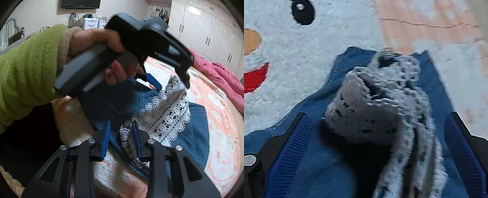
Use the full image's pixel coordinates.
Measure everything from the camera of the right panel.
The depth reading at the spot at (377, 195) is 5 inches.
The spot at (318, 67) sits 7 inches from the camera.
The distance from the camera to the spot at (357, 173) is 6 inches.
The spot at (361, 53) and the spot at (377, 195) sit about 5 inches from each other.
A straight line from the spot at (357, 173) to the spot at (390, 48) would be 6 inches long.
